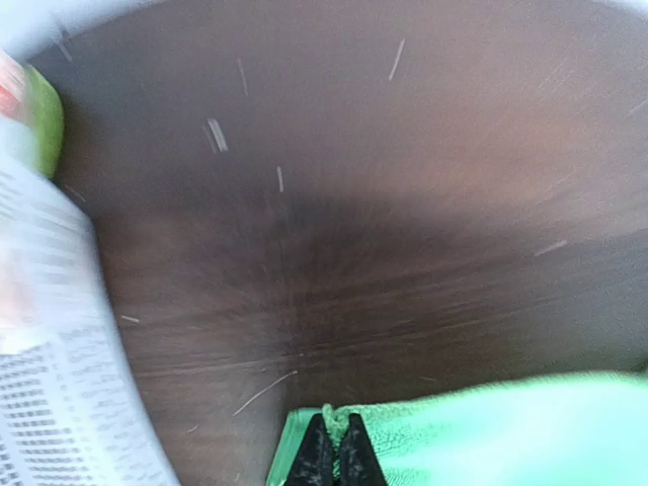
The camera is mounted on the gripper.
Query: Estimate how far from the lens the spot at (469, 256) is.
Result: approximately 22.9 cm
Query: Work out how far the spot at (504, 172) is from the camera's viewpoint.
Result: approximately 23.2 cm
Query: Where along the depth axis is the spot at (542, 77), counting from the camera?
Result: approximately 23.7 cm
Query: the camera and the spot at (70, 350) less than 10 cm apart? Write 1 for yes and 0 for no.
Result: 0
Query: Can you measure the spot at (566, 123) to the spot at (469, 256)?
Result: approximately 16.0 cm
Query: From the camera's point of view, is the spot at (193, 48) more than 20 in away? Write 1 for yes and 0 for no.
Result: 0
